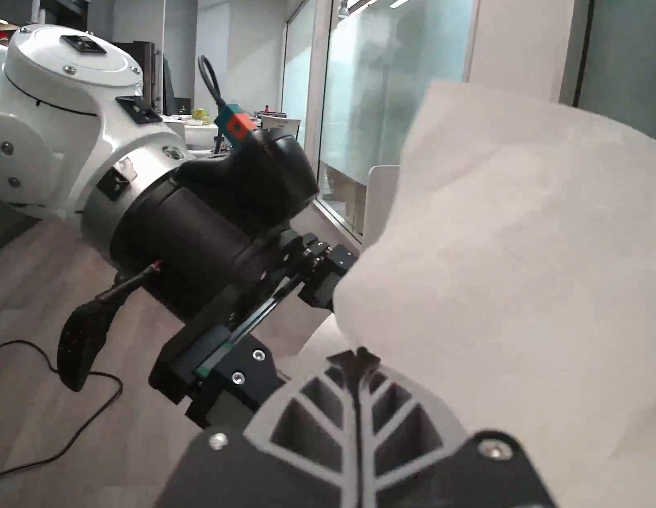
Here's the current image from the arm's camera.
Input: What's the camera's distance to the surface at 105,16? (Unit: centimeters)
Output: about 482.9 centimeters
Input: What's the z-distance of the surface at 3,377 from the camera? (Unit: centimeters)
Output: about 127.9 centimeters
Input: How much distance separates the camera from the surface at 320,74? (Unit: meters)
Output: about 4.151 meters
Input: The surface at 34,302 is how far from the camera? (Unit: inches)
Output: about 71.0 inches
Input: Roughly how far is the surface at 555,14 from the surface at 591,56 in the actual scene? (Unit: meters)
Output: about 0.169 meters
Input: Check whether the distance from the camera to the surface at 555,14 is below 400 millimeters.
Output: nope
